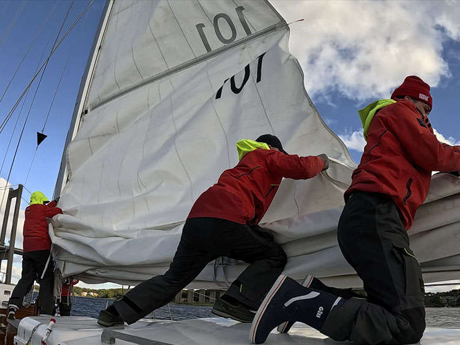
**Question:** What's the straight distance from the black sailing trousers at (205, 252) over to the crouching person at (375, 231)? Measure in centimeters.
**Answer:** ~101.5 cm

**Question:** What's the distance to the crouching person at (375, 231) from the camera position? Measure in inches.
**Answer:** Close to 90.4 in.

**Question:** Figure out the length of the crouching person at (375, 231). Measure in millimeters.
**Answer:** 1143 mm.

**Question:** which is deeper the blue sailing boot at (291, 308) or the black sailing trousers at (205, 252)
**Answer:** I think the black sailing trousers.

